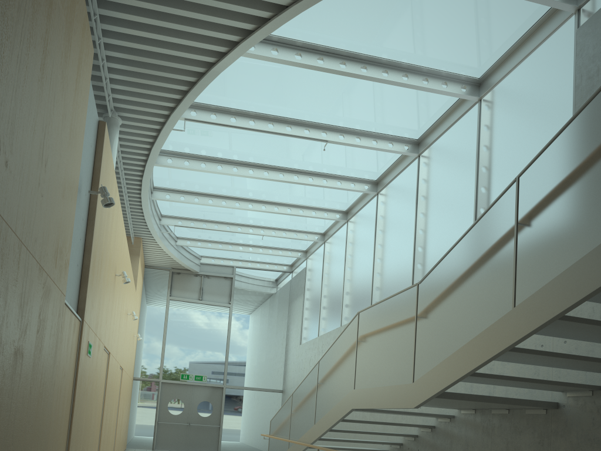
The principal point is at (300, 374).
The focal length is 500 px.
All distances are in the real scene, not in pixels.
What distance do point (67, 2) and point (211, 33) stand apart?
2699mm

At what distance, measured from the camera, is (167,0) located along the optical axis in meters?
5.02

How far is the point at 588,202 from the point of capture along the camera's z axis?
3011mm

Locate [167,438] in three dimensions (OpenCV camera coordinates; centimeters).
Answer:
(-411, 196, 1540)

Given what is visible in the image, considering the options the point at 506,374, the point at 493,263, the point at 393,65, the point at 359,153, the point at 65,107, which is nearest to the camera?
the point at 65,107

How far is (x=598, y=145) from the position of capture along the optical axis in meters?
2.98

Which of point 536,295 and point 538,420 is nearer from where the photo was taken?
point 536,295

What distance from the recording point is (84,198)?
471 centimetres

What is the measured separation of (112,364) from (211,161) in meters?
4.23

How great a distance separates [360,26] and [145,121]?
3.28m

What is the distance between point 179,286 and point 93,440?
9.95m

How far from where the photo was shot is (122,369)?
10.7m

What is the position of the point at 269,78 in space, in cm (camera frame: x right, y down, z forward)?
(-44, -412, 695)

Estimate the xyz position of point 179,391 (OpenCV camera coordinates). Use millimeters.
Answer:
(-3792, 518, 15599)

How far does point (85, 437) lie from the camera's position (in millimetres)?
5830

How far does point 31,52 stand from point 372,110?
246 inches

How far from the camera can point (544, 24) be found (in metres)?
5.84

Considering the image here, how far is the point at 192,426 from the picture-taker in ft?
51.4

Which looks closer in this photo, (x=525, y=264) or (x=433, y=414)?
(x=525, y=264)

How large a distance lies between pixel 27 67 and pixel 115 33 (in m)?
3.82

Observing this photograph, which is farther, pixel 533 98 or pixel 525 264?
pixel 533 98

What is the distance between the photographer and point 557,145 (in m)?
3.31

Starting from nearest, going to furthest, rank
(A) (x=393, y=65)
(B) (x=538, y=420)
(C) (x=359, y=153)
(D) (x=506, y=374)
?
(B) (x=538, y=420), (D) (x=506, y=374), (A) (x=393, y=65), (C) (x=359, y=153)
